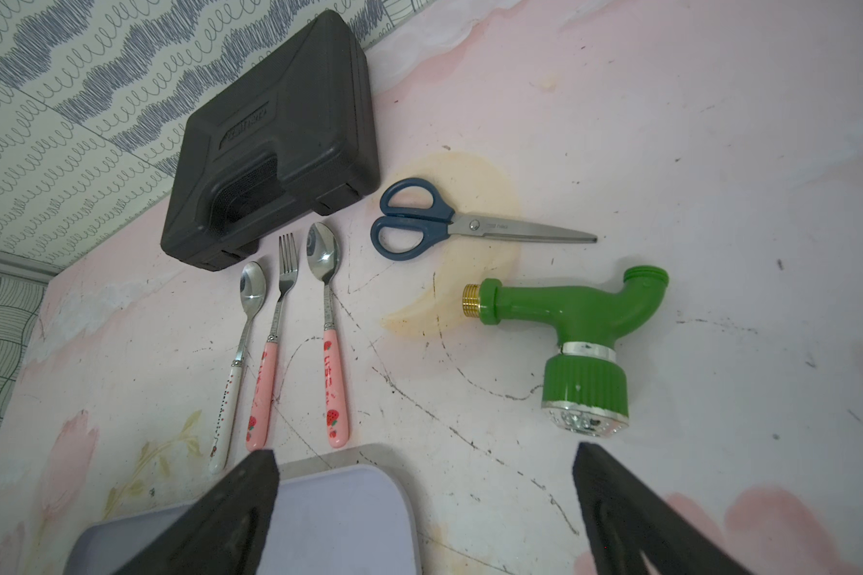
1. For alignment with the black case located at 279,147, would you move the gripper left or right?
Left for the black case located at 279,147.
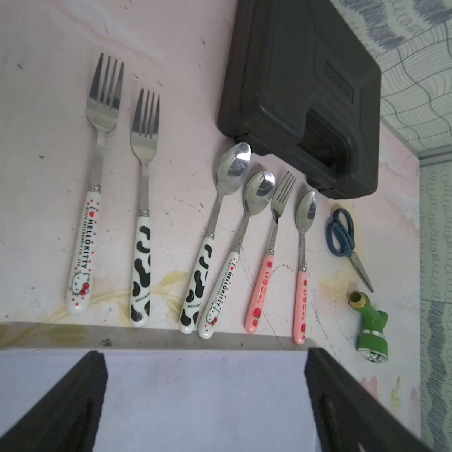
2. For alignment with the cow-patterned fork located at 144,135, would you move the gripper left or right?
Left for the cow-patterned fork located at 144,135.
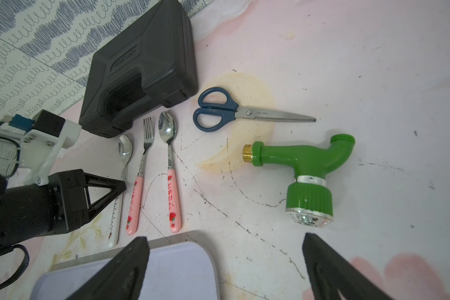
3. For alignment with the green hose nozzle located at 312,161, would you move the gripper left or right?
Right for the green hose nozzle located at 312,161.
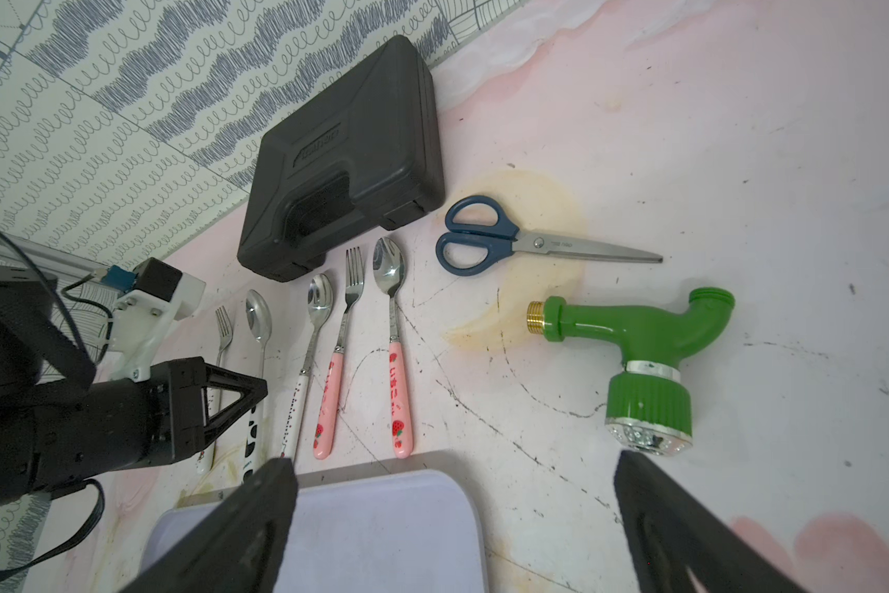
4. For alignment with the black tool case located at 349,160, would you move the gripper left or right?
Left for the black tool case located at 349,160.
